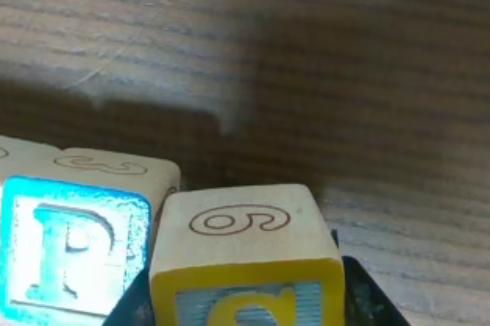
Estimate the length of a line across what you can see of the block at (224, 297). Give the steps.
Physical size ≈ 2.8 cm
Endpoints: (152, 297), (342, 297)
Apparent size = 342 - 152 = 190 px
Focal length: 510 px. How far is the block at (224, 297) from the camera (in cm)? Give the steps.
Distance = focal length * physical size / apparent size = 510 * 2.8 / 190 = 7.5 cm
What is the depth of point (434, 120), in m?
0.12
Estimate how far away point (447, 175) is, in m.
0.12
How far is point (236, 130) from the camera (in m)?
0.12
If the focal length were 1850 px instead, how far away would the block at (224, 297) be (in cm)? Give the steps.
Distance = focal length * physical size / apparent size = 1850 * 2.8 / 190 = 27.3 cm
